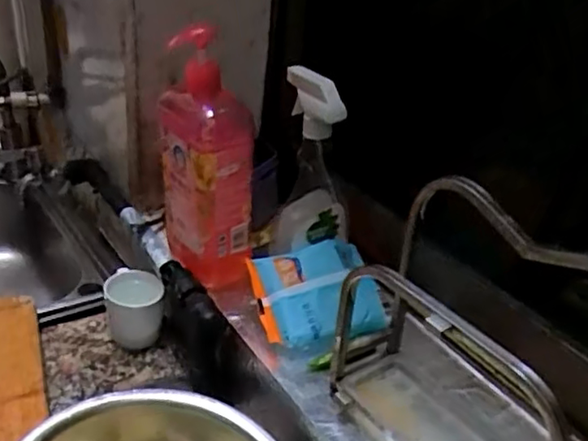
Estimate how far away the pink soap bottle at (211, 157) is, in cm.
70.3
